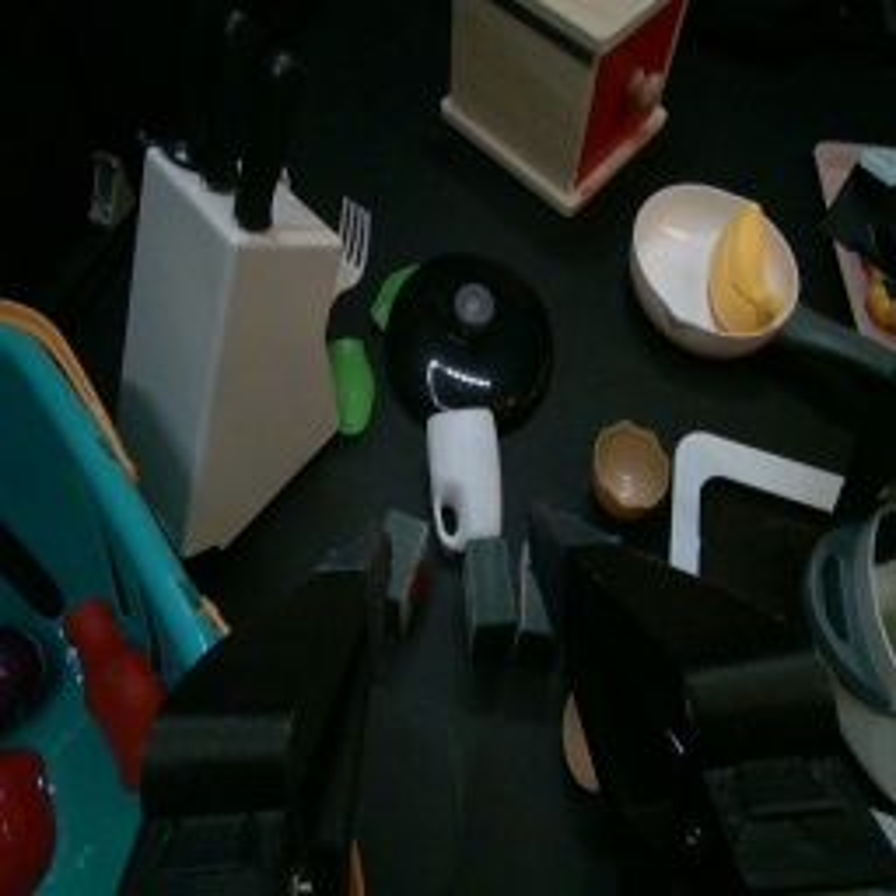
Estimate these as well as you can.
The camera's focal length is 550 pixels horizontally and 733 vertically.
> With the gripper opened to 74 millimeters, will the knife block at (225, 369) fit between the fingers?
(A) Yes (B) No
(B)
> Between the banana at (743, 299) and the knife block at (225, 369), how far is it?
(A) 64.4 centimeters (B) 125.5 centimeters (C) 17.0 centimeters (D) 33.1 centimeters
(D)
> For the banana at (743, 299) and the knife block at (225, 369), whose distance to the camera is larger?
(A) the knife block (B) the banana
(B)
